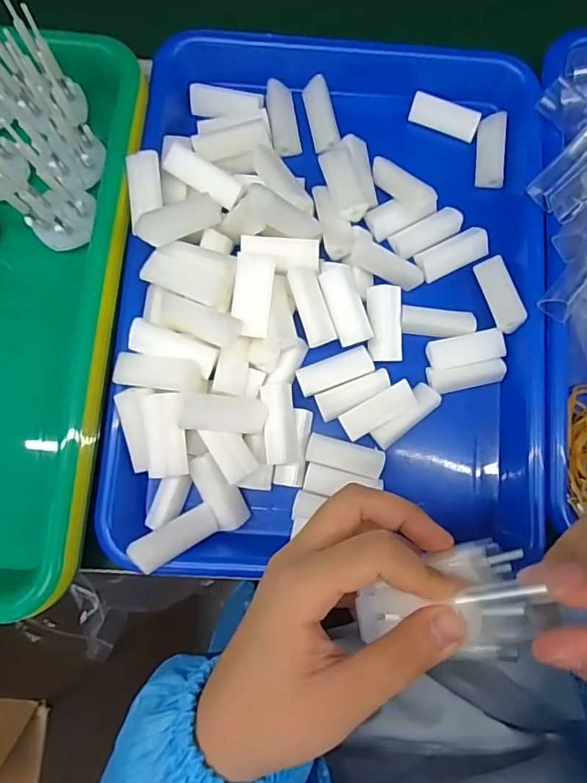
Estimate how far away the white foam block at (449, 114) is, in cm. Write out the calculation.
Endpoints: (411, 105), (477, 129)
True size ≈ 4.7 cm
Size in pixels = sqrt((477 - 411)^2 + (129 - 105)^2) = 70 px
Focal length ≈ 510 px
Depth = focal length * true size / size in pixels = 510 * 4.7 / 70 = 34.2 cm
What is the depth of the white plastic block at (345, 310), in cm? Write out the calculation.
Endpoints: (329, 262), (358, 344)
True size ≈ 5.2 cm
Size in pixels = sqrt((358 - 329)^2 + (344 - 262)^2) = 87 px
Depth = focal length * true size / size in pixels = 510 * 5.2 / 87 = 30.5 cm
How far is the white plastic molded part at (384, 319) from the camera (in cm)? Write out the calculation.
Endpoints: (383, 284), (384, 362)
True size ≈ 4.7 cm
Size in pixels = sqrt((384 - 383)^2 + (362 - 284)^2) = 78 px
Depth = focal length * true size / size in pixels = 510 * 4.7 / 78 = 30.7 cm
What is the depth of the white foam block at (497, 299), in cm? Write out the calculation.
Endpoints: (485, 259), (516, 329)
True size ≈ 4.7 cm
Size in pixels = sqrt((516 - 485)^2 + (329 - 259)^2) = 77 px
Depth = focal length * true size / size in pixels = 510 * 4.7 / 77 = 31.1 cm
